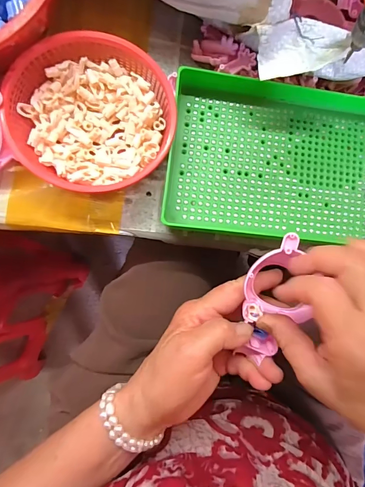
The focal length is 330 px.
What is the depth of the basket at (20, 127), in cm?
29.7
